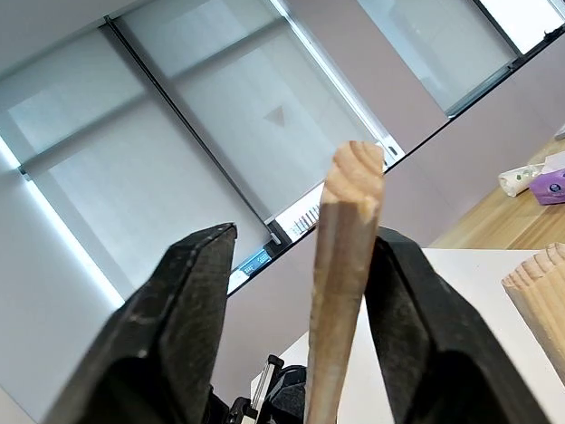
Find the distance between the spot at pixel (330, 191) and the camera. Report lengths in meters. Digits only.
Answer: 0.067
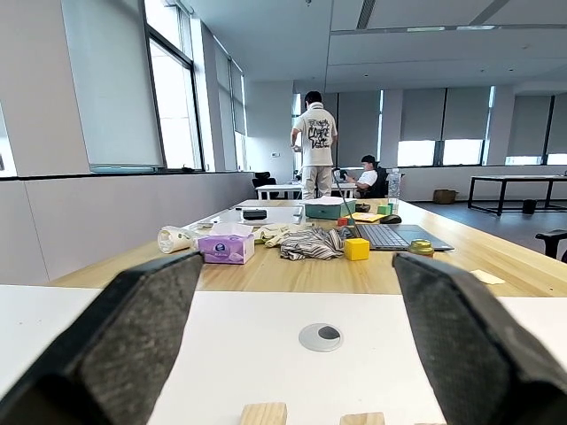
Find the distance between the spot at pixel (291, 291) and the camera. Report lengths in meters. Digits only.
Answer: 0.476
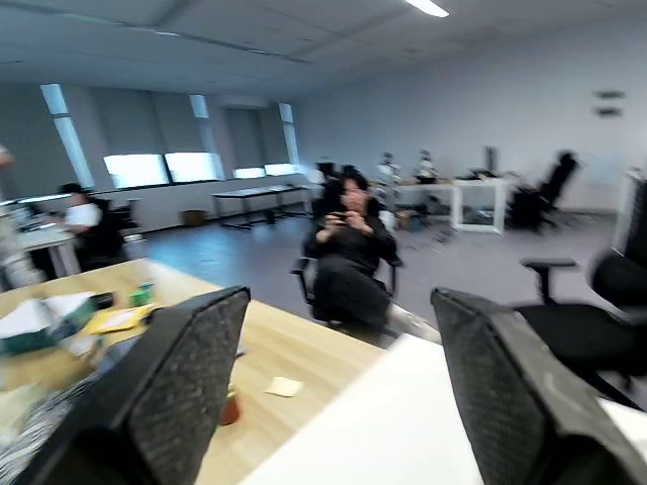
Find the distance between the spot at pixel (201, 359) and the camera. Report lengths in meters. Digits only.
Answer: 0.070
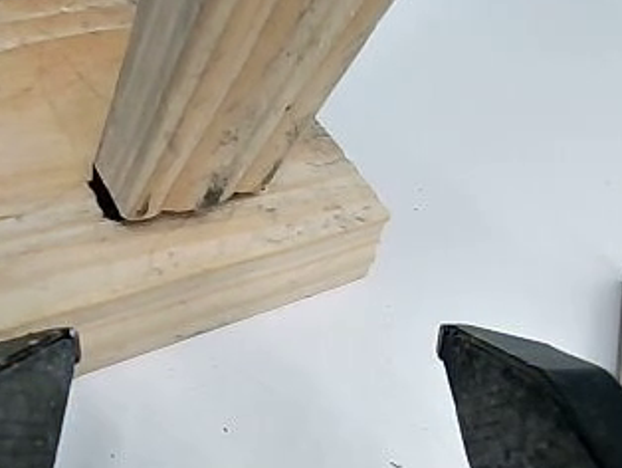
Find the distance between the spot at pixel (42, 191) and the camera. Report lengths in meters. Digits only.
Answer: 0.139
